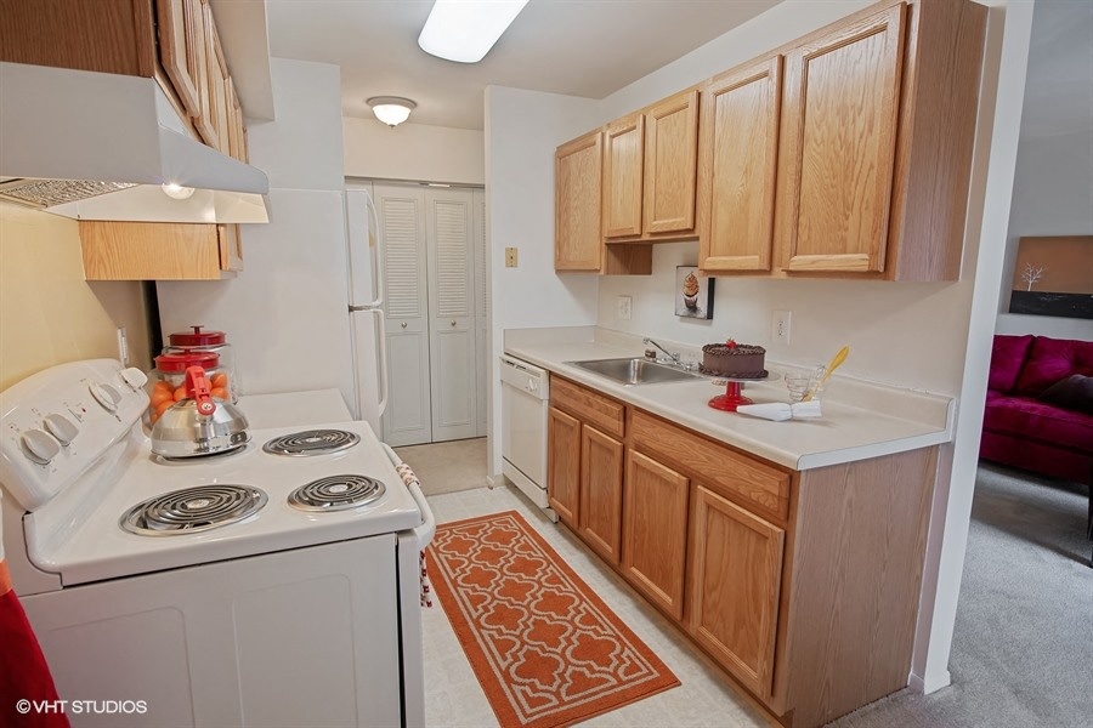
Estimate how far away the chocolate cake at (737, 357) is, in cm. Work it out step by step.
Edge pixels: (702, 357), (764, 361)
True size ≈ 22.8 cm
Size in pixels = √((764 - 702)² + (361 - 357)²) = 62 px
Focal length ≈ 580 px
Depth = focal length · true size / size in pixels = 580 · 22.8 / 62 = 213.3 cm
